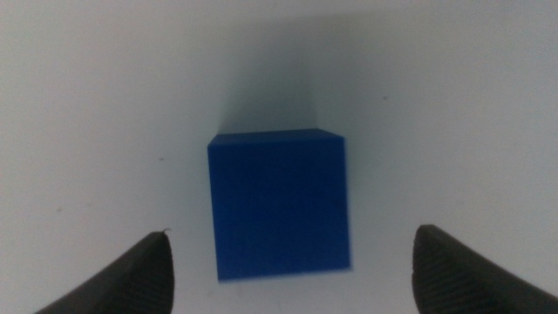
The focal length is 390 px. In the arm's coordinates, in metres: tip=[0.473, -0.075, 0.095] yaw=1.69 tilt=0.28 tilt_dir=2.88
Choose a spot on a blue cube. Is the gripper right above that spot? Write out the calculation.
Blue cube: at (279, 205)
Where the gripper would land: (285, 228)
Offset right in the picture: about -0.001 m
Offset up in the picture: about 0.008 m
Picture right, in the arm's axes = (cos(yaw), sin(yaw)) = (cos(1.69), sin(1.69)) = (-0.119, 0.993)
Picture up, in the arm's axes = (-sin(yaw), cos(yaw)) = (-0.993, -0.119)
Move = offset right * picture right + offset up * picture up = -0.001 * (-0.119, 0.993) + 0.008 * (-0.993, -0.119) = (-0.008, -0.002) m
New position = tip + move = (0.473, -0.075) + (-0.008, -0.002) = (0.465, -0.077) m
Length of the move = sqrt((-0.008)^2 + (-0.002)^2) = 0.008 m
Lined up (within 0.02 m)? 0.008 < 0.02, so yes
